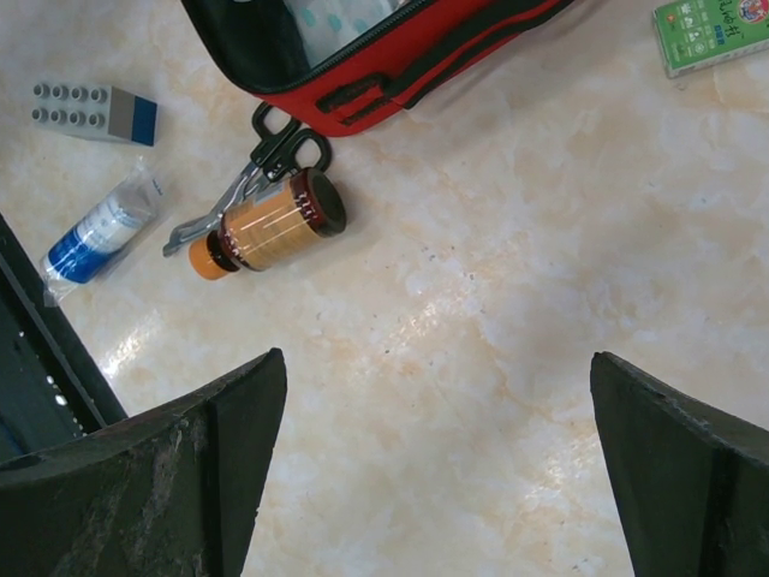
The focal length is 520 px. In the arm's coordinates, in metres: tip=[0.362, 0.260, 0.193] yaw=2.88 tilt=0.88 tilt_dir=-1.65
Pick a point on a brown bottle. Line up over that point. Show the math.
Brown bottle: at (290, 215)
Spot straight below the gripper: (502, 324)
Offset right in the image ≈ -0.122 m
Offset up in the image ≈ 0.064 m
Image right, in the arm's axes = (cos(yaw), sin(yaw)) = (cos(2.88), sin(2.88)) = (-0.966, 0.259)
Image up, in the arm's axes = (-sin(yaw), cos(yaw)) = (-0.259, -0.966)
Move = offset right × image right + offset up × image up = -0.122 × (-0.966, 0.259) + 0.064 × (-0.259, -0.966) = (0.101, -0.093) m
Target = tip + move = (0.362, 0.260) + (0.101, -0.093) = (0.463, 0.167) m
Distance to move = √(0.101² + (-0.093)²) = 0.137 m
Lined up before moving (within 0.02 m)? 0.137 ≥ 0.02, so no
